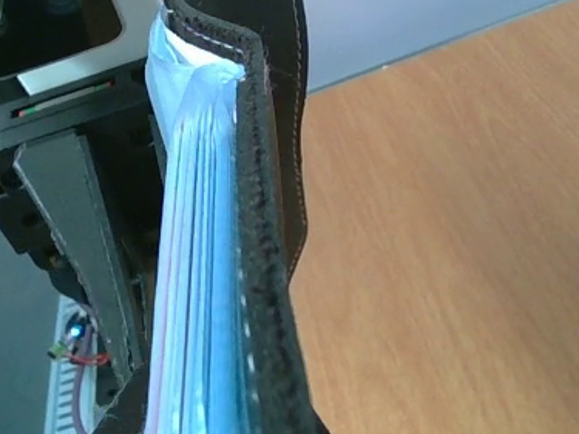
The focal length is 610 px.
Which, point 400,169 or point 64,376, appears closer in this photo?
point 64,376

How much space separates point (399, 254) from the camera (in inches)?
21.47

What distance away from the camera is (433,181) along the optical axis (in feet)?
1.93

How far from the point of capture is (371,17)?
755 mm

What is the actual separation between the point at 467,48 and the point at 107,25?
623mm

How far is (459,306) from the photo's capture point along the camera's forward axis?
0.50 meters

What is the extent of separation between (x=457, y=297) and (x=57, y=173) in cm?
40.5

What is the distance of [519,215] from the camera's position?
0.54 m

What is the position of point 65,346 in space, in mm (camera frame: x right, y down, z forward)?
(-198, 115, 523)

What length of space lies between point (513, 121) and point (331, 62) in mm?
260

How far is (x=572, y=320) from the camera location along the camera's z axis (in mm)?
469

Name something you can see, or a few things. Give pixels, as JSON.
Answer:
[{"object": "holder", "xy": [226, 325]}]

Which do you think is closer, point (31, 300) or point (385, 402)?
point (385, 402)

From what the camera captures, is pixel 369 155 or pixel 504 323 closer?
pixel 504 323

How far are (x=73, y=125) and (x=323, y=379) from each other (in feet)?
1.20

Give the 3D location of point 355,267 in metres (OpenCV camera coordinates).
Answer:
(0.056, 0.044, 0.547)

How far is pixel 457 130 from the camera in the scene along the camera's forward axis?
624mm

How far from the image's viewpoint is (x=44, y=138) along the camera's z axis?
162 millimetres
